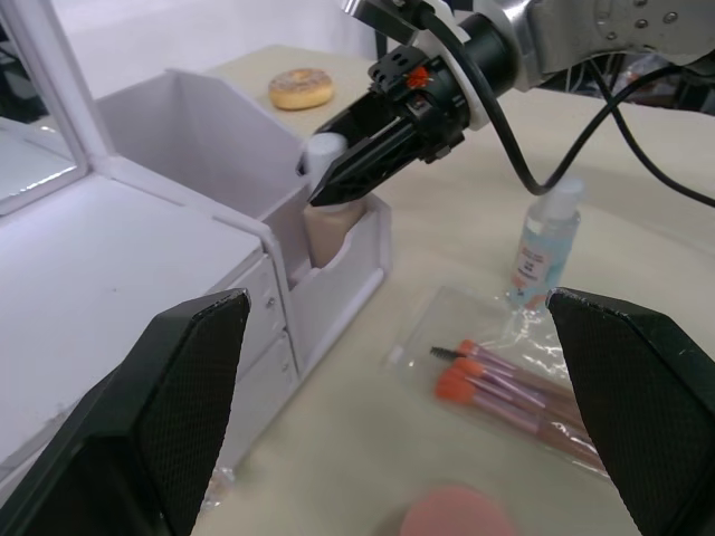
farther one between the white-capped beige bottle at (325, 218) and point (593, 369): the white-capped beige bottle at (325, 218)
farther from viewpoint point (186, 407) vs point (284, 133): point (284, 133)
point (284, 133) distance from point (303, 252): 0.087 meters
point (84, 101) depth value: 0.222 meters
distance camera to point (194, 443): 0.070 meters
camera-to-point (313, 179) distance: 0.269 meters
